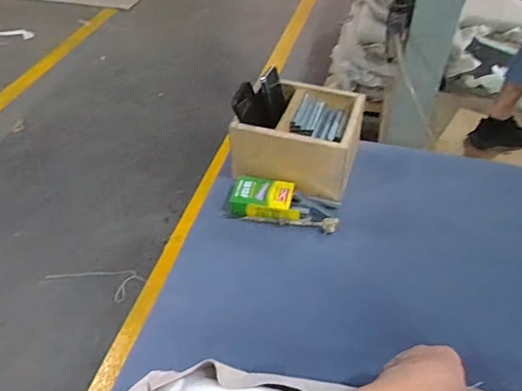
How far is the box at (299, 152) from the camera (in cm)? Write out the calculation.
Edges: (229, 125), (357, 150)
Physical size ≈ 26.0 cm
Apparent size = √((357 − 229)² + (150 − 125)²) = 130 px
Focal length ≈ 480 px
Distance from the camera = focal length × physical size ÷ apparent size = 480 × 26.0 ÷ 130 = 96.0 cm
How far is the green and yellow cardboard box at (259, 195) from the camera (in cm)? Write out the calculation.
Edges: (228, 209), (298, 212)
Physical size ≈ 13.3 cm
Apparent size = √((298 − 228)² + (212 − 209)²) = 70 px
Distance from the camera = focal length × physical size ÷ apparent size = 480 × 13.3 ÷ 70 = 91.2 cm
